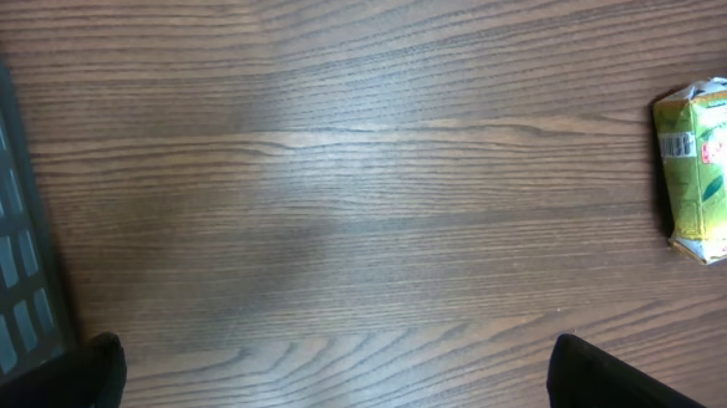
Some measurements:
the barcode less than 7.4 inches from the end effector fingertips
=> no
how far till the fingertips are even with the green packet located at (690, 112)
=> around 9.0 inches
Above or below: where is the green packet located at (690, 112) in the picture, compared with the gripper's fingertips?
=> above
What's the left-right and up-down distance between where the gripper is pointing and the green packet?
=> 10.4 inches to the right, 0.4 inches up
